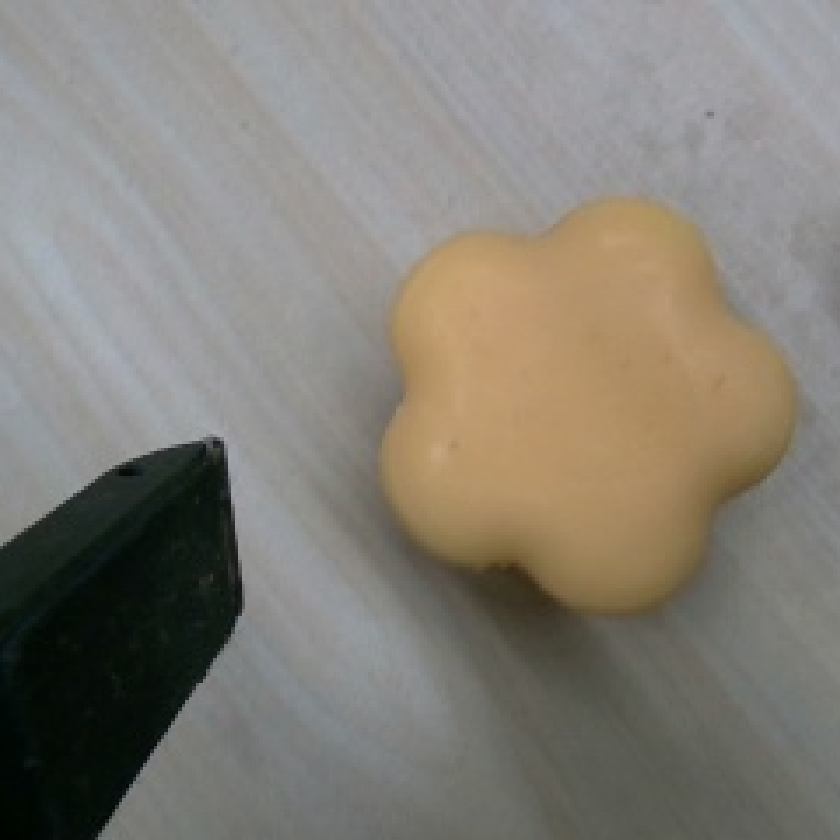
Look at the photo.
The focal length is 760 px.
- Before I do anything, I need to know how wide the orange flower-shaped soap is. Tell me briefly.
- Something like 5.8 cm.
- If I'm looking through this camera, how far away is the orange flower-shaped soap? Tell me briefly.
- Estimated at 10.9 cm.
